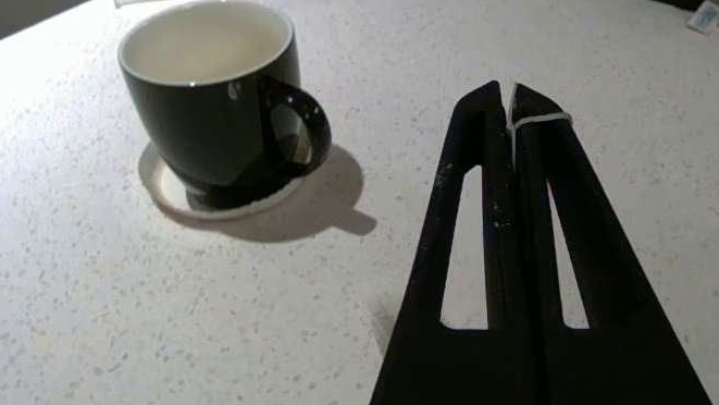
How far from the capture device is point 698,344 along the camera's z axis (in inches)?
13.05

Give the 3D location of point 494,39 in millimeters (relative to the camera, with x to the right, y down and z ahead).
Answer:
(107, -128, 540)

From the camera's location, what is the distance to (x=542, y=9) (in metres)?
0.568

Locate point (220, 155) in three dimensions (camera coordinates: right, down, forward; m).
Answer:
(-0.073, -0.026, 0.387)

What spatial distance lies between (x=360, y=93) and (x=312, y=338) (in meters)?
0.206

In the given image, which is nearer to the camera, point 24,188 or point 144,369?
point 144,369

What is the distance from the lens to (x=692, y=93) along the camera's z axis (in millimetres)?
471

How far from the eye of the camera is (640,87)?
48.1cm

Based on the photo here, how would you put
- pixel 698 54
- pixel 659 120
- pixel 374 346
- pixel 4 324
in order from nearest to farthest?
pixel 374 346 < pixel 4 324 < pixel 659 120 < pixel 698 54

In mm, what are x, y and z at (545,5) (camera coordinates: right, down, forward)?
(159, -167, 573)

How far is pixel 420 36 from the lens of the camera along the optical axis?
0.553 meters

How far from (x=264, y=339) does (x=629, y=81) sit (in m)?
0.314

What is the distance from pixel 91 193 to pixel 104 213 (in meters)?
0.022

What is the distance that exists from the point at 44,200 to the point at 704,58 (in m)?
0.463

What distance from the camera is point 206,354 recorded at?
355 mm

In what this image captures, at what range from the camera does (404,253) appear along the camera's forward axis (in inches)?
15.42

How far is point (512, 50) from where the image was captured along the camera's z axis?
0.528 meters

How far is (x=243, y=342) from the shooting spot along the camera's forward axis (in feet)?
1.177

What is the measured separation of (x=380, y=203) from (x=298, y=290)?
0.075 m

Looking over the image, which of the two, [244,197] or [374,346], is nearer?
[374,346]

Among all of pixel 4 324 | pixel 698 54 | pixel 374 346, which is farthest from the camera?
pixel 698 54

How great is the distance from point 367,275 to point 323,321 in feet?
0.115
